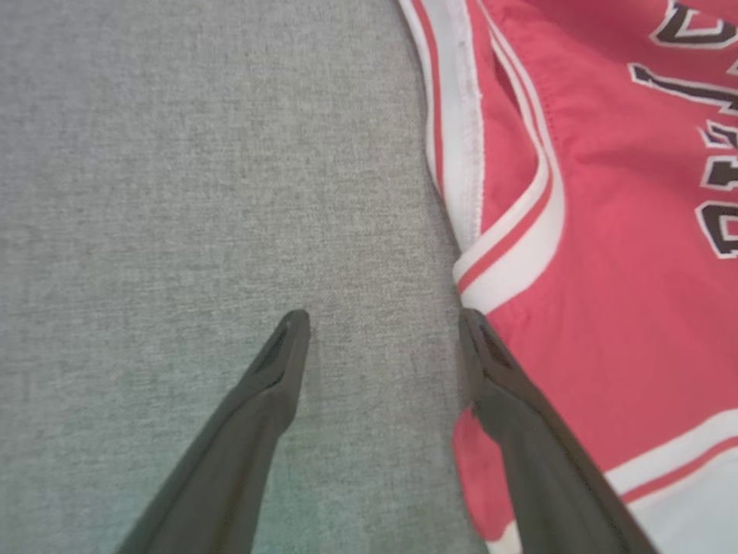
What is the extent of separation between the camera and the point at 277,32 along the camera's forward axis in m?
0.145

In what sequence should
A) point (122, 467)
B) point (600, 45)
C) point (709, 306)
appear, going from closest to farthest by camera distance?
point (122, 467) → point (709, 306) → point (600, 45)

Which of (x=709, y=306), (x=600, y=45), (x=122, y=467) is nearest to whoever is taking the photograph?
(x=122, y=467)

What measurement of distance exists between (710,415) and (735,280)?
51 mm

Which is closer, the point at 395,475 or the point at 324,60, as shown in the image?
the point at 395,475

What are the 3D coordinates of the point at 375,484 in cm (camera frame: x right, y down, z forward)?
(0.2, 6.4, 11.3)

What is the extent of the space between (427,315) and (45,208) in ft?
0.406

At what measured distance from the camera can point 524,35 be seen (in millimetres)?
143

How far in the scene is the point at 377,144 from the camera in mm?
139

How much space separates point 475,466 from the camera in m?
0.105

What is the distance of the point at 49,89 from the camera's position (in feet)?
0.408

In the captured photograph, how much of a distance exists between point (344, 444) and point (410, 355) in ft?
0.114

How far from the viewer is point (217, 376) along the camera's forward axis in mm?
112

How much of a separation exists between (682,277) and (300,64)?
0.524ft

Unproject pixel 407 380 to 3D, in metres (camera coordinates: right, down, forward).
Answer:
(0.013, 0.034, 0.121)

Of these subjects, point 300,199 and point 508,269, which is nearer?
point 508,269

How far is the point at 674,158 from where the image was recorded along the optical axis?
0.130m

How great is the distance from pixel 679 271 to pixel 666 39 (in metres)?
0.095

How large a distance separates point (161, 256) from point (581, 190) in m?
0.144

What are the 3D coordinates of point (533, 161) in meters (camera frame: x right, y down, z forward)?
(0.049, -0.034, 0.110)

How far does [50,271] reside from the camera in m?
0.111

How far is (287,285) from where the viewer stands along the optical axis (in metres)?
0.121

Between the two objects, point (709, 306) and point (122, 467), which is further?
point (709, 306)
